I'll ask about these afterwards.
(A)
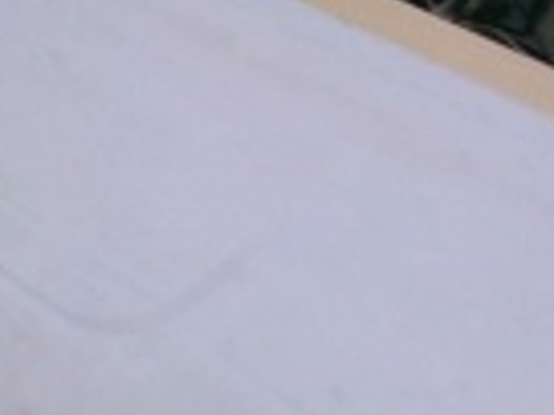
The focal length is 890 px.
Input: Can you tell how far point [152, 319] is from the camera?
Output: about 28.8 centimetres
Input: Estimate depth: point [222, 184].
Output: about 34.4 centimetres
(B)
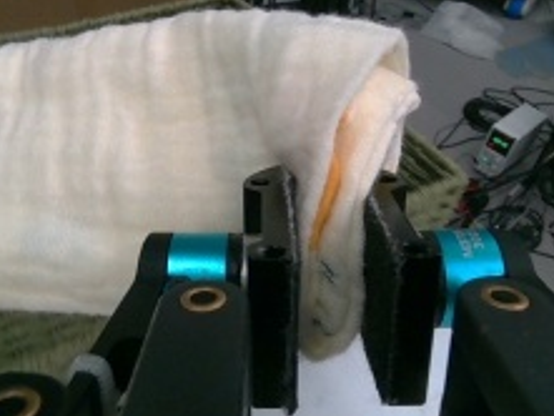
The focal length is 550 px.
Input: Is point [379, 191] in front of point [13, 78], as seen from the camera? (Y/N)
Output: Y
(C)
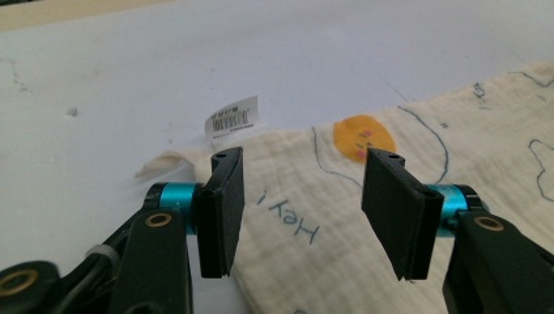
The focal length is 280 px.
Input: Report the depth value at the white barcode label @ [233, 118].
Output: about 16.7 centimetres
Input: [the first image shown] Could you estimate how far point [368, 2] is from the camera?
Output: about 49.0 centimetres
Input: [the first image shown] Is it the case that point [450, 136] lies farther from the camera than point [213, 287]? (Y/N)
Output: Y
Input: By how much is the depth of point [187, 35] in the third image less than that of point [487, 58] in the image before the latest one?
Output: 200.8 centimetres
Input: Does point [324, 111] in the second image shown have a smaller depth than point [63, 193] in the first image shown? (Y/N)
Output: Y
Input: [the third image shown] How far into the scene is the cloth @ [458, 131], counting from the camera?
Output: about 18.1 centimetres
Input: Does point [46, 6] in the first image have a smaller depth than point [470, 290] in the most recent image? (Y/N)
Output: N
